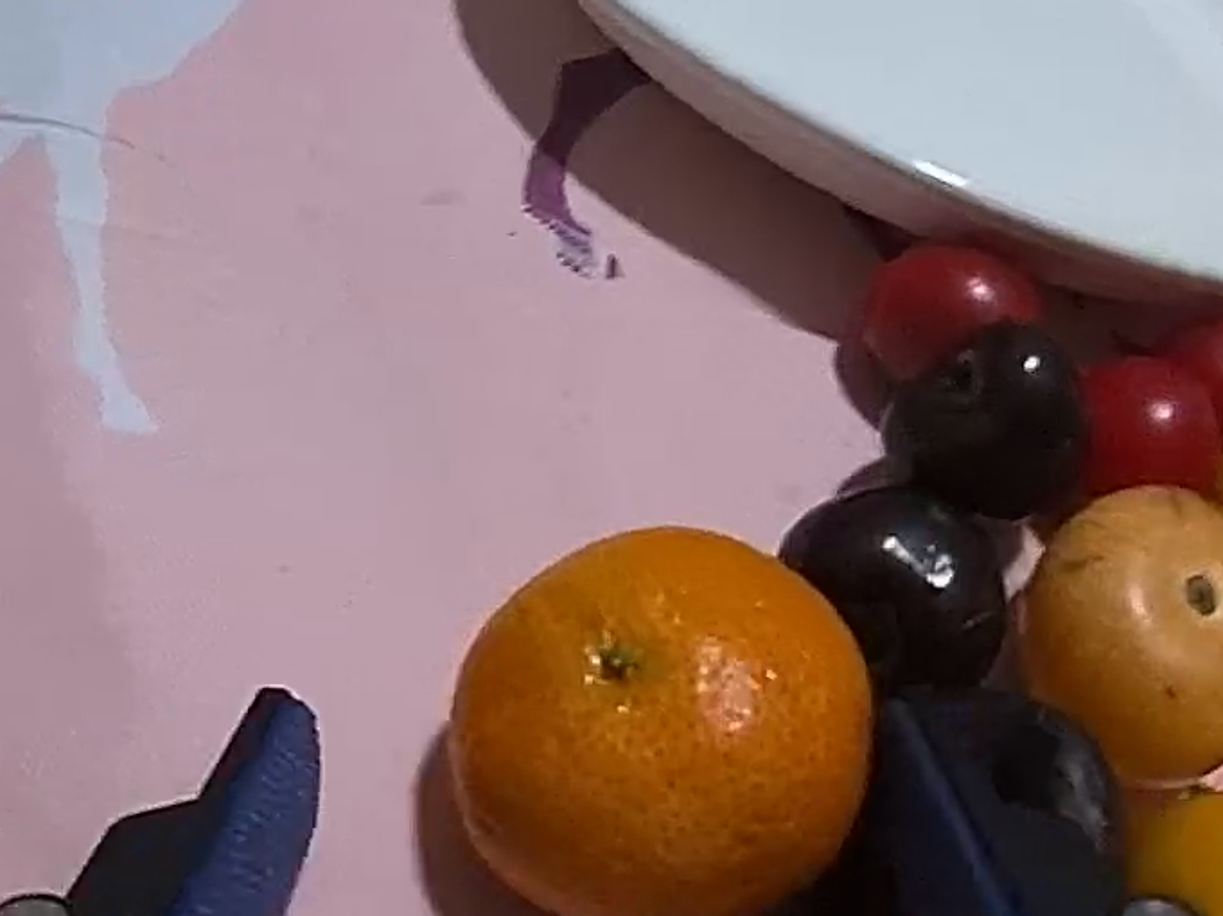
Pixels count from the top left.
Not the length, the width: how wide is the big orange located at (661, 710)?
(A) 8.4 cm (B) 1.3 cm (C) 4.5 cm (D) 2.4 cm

C

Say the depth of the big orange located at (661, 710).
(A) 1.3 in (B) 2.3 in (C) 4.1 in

C

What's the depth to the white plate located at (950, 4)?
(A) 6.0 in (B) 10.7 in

B

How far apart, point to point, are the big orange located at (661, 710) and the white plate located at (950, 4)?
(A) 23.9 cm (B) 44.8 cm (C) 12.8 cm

A

